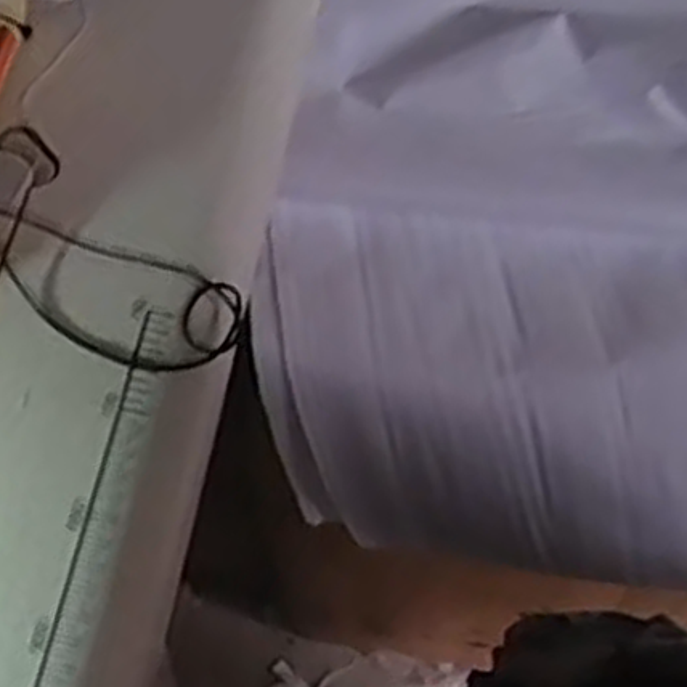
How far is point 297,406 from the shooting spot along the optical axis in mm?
759

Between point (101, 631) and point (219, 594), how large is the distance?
0.80 metres

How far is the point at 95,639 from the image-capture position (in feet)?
1.41

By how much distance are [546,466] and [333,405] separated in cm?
13.8

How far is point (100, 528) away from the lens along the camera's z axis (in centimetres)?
45.2

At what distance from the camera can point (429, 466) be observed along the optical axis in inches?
29.72

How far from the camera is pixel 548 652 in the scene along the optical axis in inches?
27.10

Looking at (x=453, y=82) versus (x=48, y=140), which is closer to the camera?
(x=48, y=140)

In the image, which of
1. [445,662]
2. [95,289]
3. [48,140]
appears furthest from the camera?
[445,662]

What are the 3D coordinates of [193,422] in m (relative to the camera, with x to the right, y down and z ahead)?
(-0.065, 0.035, 0.498)

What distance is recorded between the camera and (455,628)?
115.7 cm

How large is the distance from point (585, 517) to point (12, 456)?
40.3 centimetres

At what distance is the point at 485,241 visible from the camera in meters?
0.78

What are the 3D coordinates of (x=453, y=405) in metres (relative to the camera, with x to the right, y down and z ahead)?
(0.068, 0.039, 0.730)

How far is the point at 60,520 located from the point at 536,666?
13.30 inches

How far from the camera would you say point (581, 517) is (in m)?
0.74

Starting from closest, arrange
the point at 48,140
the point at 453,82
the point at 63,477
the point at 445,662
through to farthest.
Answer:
1. the point at 63,477
2. the point at 48,140
3. the point at 453,82
4. the point at 445,662

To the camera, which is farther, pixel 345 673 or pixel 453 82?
pixel 345 673

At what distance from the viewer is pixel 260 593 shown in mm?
1210

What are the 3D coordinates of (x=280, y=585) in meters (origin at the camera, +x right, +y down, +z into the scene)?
(-0.066, 0.251, 1.197)

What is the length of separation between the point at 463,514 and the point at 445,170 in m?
0.23

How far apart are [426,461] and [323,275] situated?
138mm

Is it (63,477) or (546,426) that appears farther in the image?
(546,426)
